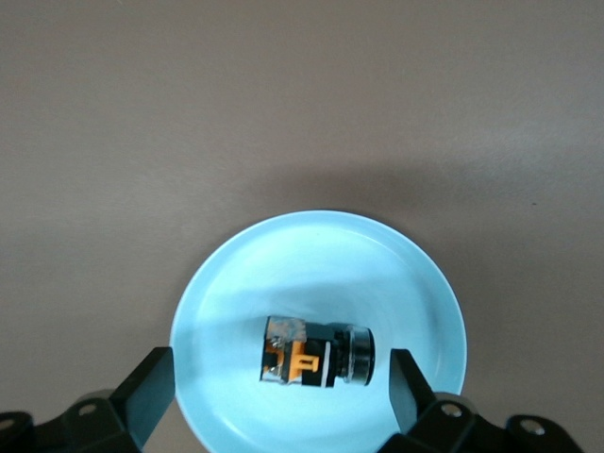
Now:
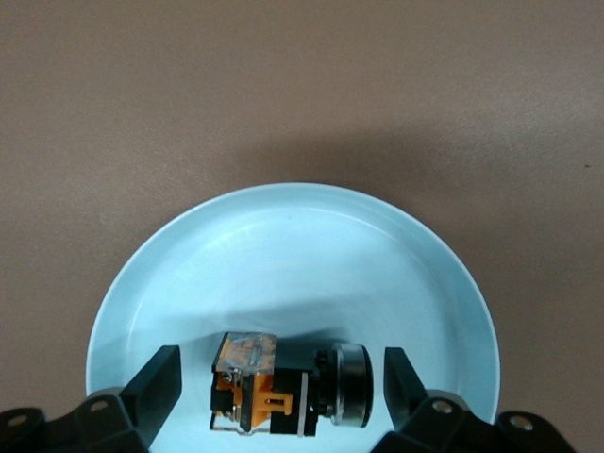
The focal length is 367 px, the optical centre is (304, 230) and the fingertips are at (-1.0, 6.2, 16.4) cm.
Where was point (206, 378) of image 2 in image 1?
[255, 345]
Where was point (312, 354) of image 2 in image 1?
[332, 332]
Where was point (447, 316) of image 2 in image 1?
[430, 310]
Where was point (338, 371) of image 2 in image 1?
[350, 345]
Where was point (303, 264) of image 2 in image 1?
[326, 268]
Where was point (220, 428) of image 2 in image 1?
[267, 380]
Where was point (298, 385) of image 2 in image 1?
[323, 350]
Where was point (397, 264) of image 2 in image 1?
[394, 270]
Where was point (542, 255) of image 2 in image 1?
[501, 267]
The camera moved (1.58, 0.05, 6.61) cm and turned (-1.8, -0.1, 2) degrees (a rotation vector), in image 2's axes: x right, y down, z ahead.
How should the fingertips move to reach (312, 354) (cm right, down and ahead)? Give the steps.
Match in image 1: (332, 332)
Lens distortion: small
Corrected for the turn = (332, 332) rotated by (1.8, 0.1, -2) degrees = (336, 319)
Shift in y = 319 - 354 = -35 px
Pixels from centre = 319 - 230 = 89 px
Depth = (focal length * move down - pixels from centre * move ahead) / shift = (367 * 0.05 - 89 * 6.61) / (-35) = (18.35 - 588.29) / (-35) = -569.94 / (-35) = 16.3 cm
Right of the camera = (x - centre x) * depth / focal length = (312 - 304) * 16.3 / 367 = 0.4 cm
Down from the camera = (y - centre y) * depth / focal length = (354 - 230) * 16.3 / 367 = 5.5 cm
Offset = (right, down, depth) - fingertips = (0.4, 5.5, 16.3) - (-1.0, 6.2, 16.4) = (1.4, -0.7, -0.1) cm
Between the fingers? yes
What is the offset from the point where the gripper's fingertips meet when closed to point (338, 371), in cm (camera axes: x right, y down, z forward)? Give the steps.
Match in image 1: (350, 345)
Lens distortion: small
Corrected for the turn = (350, 345) rotated by (1.8, 0.1, -2) degrees = (354, 331)
Shift in y = 331 - 371 = -40 px
Pixels from centre = 331 - 230 = 101 px
Depth = (focal length * move down - pixels from centre * move ahead) / shift = (367 * 0.05 - 101 * 6.61) / (-40) = (18.35 - 667.61) / (-40) = -649.26 / (-40) = 16.2 cm
Right of the camera = (x - centre x) * depth / focal length = (338 - 304) * 16.2 / 367 = 1.5 cm
Down from the camera = (y - centre y) * depth / focal length = (371 - 230) * 16.2 / 367 = 6.2 cm
Offset = (right, down, depth) - fingertips = (1.5, 6.2, 16.2) - (-1.0, 6.2, 16.4) = (2.5, 0.0, -0.2) cm
Between the fingers? maybe
